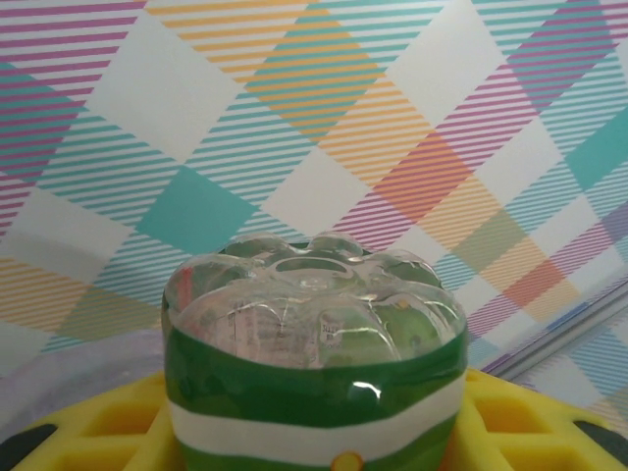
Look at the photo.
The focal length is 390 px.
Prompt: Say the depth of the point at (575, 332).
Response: 0.734 m

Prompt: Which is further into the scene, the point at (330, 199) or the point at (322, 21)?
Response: The point at (330, 199)

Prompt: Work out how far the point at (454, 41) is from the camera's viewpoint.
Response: 0.336 m

